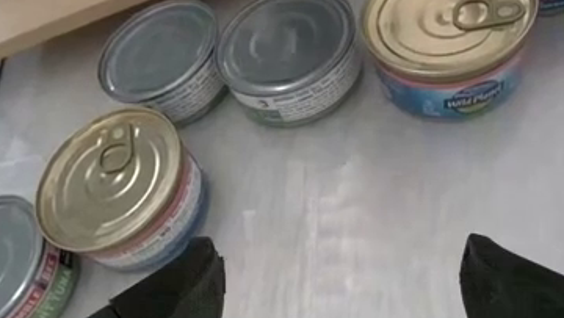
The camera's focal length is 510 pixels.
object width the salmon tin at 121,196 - 9.1 cm
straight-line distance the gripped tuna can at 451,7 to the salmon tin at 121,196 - 19.7 cm
